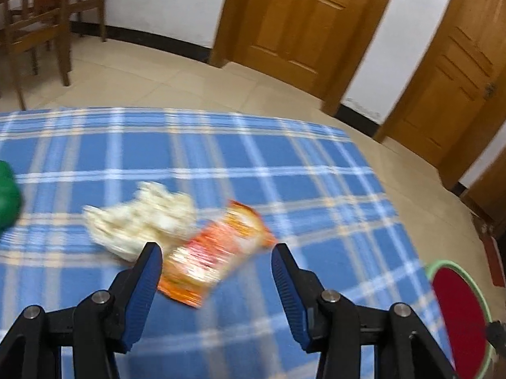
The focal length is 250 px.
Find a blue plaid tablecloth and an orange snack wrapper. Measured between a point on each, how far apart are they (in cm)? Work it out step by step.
Blue plaid tablecloth: pixel (264, 175), depth ~ 26.4 cm
Orange snack wrapper: pixel (217, 250), depth ~ 17.4 cm
Gap in the image plane ~ 7.5 cm
Depth gap = 26.4 - 17.4 = 9.0 cm
Total distance = sqrt(gap in the image plane**2 + depth gap**2) = sqrt(7.5**2 + 9.0**2) = 11.7 cm
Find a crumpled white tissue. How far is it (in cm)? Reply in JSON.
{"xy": [141, 220], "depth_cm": 15.3}
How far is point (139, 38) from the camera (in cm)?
171.9
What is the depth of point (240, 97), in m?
1.489
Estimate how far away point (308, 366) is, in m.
0.144
